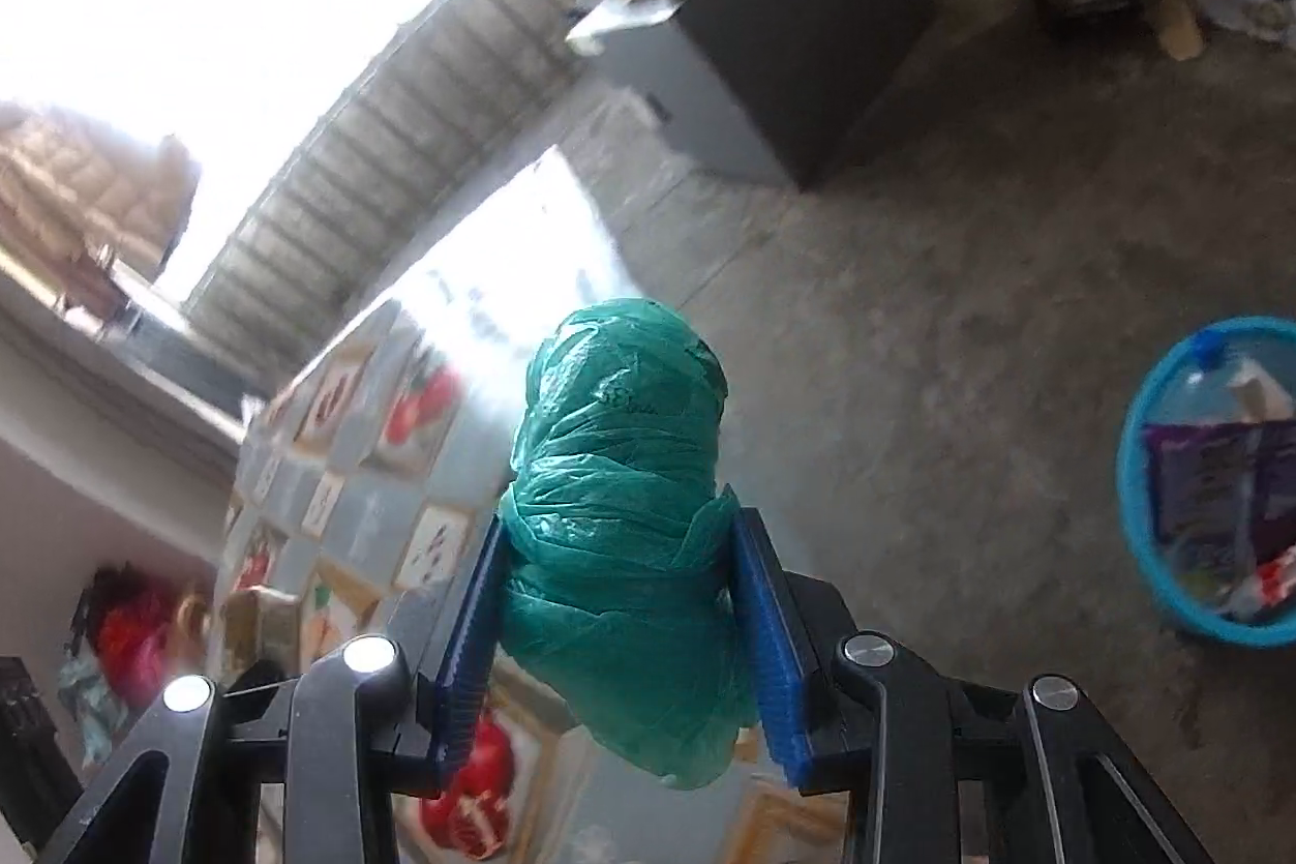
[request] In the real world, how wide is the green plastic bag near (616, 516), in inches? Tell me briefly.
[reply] The green plastic bag near (616, 516) is approximately 1.5 in in width.
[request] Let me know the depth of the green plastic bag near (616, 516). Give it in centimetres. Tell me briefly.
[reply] The green plastic bag near (616, 516) is at a depth of 10.8 cm.
